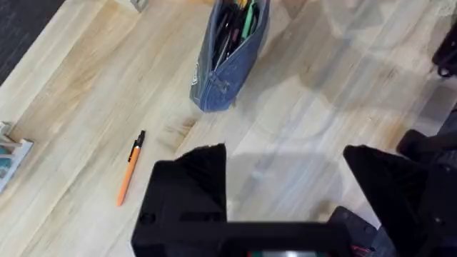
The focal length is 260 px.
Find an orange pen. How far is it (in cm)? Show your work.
Position in the image: (129, 168)
Opposite edges: (117, 205), (142, 130)
Apparent span = sqrt((142 - 117)^2 + (205 - 130)^2) = 79 px
Actual span ≈ 14.4 cm
Distance = focal length * actual span / apparent span = 260 * 14.4 / 79 = 47.4 cm
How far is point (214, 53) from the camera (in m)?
0.444
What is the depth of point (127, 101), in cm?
51.3
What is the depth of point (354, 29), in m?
0.479
